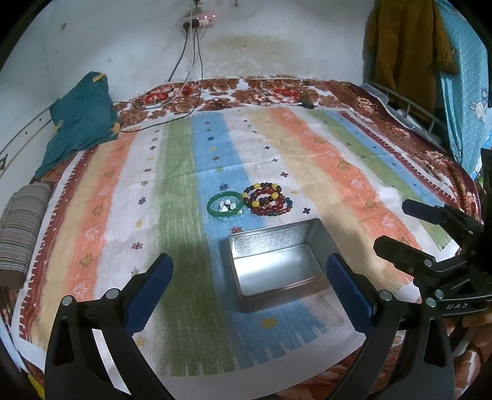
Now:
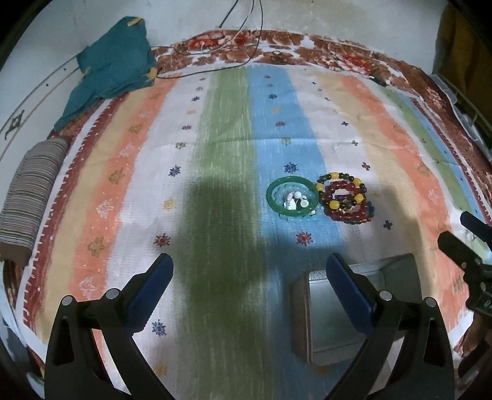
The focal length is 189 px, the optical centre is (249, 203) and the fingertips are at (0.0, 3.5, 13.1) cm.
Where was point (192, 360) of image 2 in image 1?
[164, 329]
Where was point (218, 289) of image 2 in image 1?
[177, 270]
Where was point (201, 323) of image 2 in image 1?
[167, 295]
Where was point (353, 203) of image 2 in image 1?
[270, 199]
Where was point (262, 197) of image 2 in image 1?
[203, 208]
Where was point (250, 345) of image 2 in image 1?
[205, 307]
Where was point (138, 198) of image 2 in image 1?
[116, 222]
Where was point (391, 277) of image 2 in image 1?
[315, 246]
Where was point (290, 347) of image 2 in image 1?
[236, 306]
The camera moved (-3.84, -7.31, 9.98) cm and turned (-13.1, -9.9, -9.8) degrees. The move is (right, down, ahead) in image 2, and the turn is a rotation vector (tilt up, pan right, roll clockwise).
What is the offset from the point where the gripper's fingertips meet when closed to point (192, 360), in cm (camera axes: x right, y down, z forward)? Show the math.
Match in image 1: (164, 329)
Lens distortion: too large to triangulate
Estimated depth ≈ 14.9 cm
Right of the camera ≈ -6.3 cm
Down from the camera ≈ 17.5 cm
From the fingertips = (right, down, depth) − fingertips = (-6.3, 17.5, 14.9) − (0.0, 3.5, 13.1) = (-6.3, 14.0, 1.8) cm
Between the fingers? no
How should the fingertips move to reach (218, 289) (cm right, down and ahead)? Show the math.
Match in image 1: (177, 270)
Lens distortion: noticeable, but triangulation still works here
Without the rotation = (177, 270) rotated by (13.1, 9.9, 9.8) degrees = (209, 213)
Parallax in y = 213 − 289 = -76 px
Pixels from centre = 213 − 203 = 10 px
Depth = (focal length × move down − pixels from centre × move ahead) ÷ parallax = (189 × (-7.31) − 10 × 9.98) ÷ (-76) = (-1381.59 − 99.8) ÷ (-76) = -1481.39 ÷ (-76) = 19.5 cm
Right of the camera ≈ -3.4 cm
Down from the camera ≈ 9.7 cm
From the fingertips = (right, down, depth) − fingertips = (-3.4, 9.7, 19.5) − (0.0, 3.5, 13.1) = (-3.4, 6.2, 6.4) cm
Between the fingers? no
